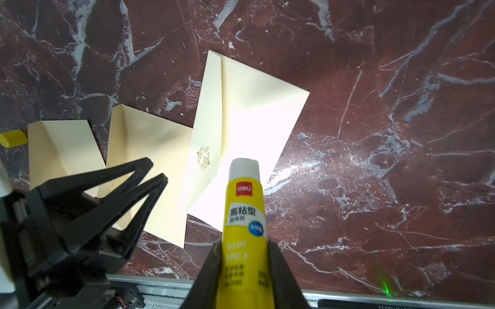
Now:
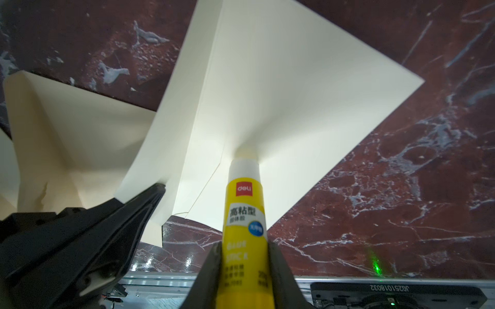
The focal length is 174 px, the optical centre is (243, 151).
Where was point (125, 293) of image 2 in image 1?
[143, 304]
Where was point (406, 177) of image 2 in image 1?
[379, 180]
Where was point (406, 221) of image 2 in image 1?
[392, 225]
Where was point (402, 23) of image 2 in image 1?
[344, 72]
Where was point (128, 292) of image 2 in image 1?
[146, 303]
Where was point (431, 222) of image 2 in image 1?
[415, 226]
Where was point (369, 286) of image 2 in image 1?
[377, 306]
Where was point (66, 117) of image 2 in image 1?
[137, 133]
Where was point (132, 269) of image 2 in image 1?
[154, 274]
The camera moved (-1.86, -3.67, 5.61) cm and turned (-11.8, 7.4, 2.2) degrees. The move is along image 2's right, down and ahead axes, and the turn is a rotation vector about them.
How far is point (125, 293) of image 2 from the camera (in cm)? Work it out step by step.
Same point in image 1: (143, 304)
Lens distortion: small, but non-square pixels can throw off triangulation
Depth ≈ 40.6 cm
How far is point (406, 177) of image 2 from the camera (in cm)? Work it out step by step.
Same point in image 1: (379, 180)
Lens distortion: small
Corrected for the turn = (379, 180) rotated by (11.8, -7.4, -2.2) degrees = (345, 139)
Parallax in x = 345 - 406 = -61 px
Pixels from centre = 345 - 243 = 102 px
Depth = (focal length · move right - pixels from centre · move ahead) / parallax = (174 · (-1.86) - 102 · 5.61) / (-61) = (-323.64 - 572.22) / (-61) = -895.86 / (-61) = 14.7 cm
